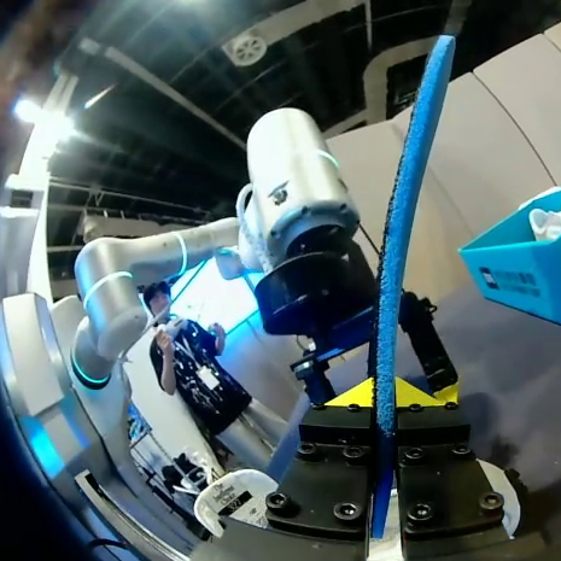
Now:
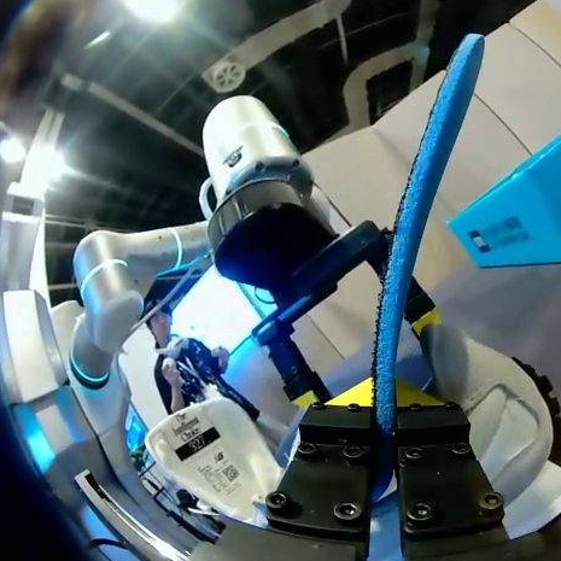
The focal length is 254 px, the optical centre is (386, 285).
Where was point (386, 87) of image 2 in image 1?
[407, 76]
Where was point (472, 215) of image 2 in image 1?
[485, 254]
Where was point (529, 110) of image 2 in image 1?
[551, 124]
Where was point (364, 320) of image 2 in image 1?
hidden
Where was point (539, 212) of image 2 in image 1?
[555, 280]
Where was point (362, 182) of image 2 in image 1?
[374, 177]
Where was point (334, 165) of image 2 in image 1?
[348, 157]
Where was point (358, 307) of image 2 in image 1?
hidden
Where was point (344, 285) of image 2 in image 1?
hidden
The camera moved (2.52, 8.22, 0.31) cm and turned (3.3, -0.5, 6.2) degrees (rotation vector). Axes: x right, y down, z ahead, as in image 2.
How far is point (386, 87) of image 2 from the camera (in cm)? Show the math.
Same point in image 1: (407, 76)
Lens distortion: too large to triangulate
Depth by eye ≈ 394.3 cm
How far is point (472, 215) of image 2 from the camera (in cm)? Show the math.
Same point in image 1: (485, 254)
Lens distortion: too large to triangulate
Depth by eye ≈ 46.7 cm
